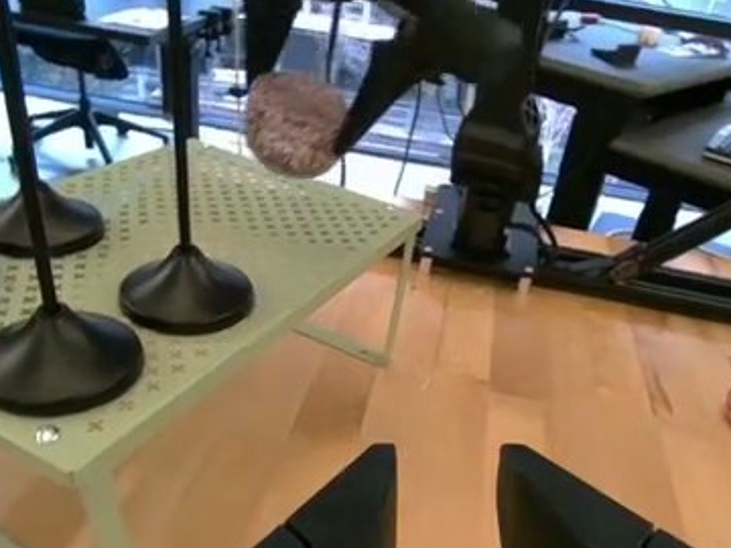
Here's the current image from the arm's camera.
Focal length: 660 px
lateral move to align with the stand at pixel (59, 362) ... 14.6 centimeters left.
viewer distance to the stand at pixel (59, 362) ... 27.3 centimeters.
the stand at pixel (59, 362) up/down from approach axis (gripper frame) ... 3.9 centimeters down.
